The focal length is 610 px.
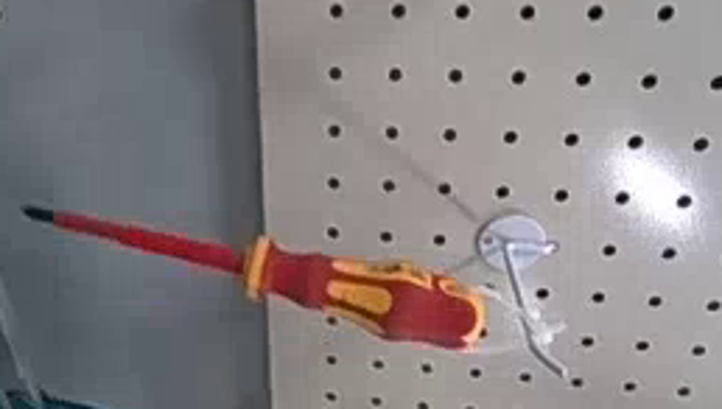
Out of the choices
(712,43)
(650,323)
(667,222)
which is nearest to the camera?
(712,43)

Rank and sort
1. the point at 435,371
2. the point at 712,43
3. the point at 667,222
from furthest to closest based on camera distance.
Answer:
1. the point at 435,371
2. the point at 667,222
3. the point at 712,43

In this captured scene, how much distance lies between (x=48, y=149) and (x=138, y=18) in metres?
0.105

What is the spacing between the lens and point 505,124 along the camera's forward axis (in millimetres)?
308

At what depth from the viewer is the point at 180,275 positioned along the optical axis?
39.1cm

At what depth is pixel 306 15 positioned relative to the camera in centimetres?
29.3

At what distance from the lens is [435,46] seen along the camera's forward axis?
296 mm

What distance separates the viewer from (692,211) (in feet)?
1.045

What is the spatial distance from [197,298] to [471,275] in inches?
7.12

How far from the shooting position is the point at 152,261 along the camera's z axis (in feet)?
1.276

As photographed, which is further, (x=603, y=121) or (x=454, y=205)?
(x=454, y=205)

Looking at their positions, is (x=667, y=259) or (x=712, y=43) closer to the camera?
(x=712, y=43)

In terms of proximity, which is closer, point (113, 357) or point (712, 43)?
point (712, 43)

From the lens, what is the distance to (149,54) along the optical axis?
0.335 metres

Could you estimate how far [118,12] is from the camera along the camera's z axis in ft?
1.070

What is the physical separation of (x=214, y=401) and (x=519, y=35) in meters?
0.319

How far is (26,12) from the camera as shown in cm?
32.8

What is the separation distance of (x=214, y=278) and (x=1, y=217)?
0.151 m

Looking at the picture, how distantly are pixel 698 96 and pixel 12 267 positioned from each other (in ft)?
1.378

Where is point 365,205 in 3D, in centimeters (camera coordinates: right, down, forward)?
(0.1, 0.1, 33.0)

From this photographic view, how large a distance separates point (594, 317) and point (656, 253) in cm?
4.7

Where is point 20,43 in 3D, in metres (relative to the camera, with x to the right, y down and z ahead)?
(-0.197, -0.094, 0.336)

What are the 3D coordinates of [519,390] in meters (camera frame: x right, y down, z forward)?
(0.093, 0.112, 0.370)
